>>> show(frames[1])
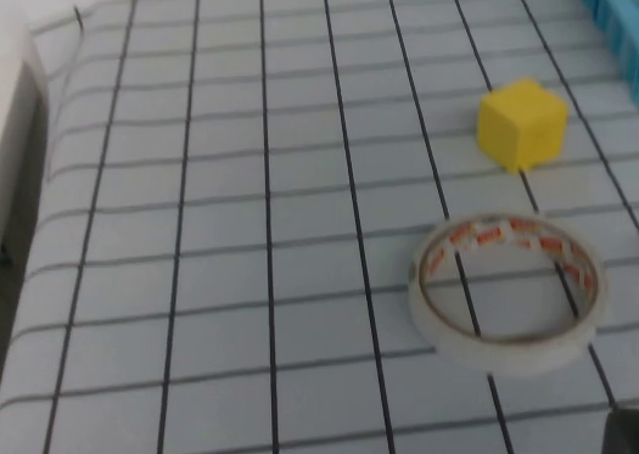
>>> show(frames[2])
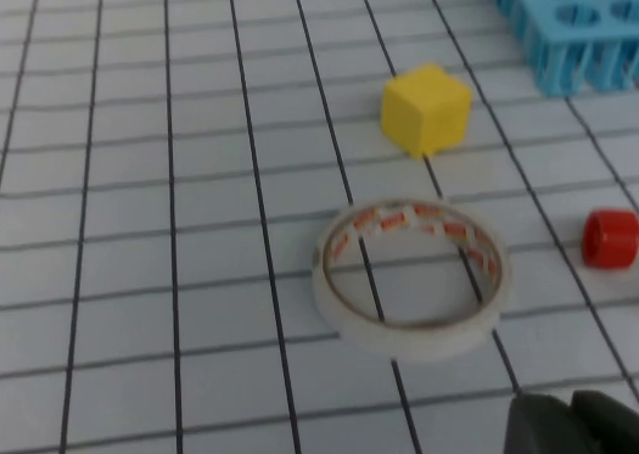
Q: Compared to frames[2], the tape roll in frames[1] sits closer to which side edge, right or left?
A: right
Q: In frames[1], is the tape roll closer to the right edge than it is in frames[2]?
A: yes
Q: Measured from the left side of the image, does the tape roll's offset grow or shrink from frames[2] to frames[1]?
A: grow
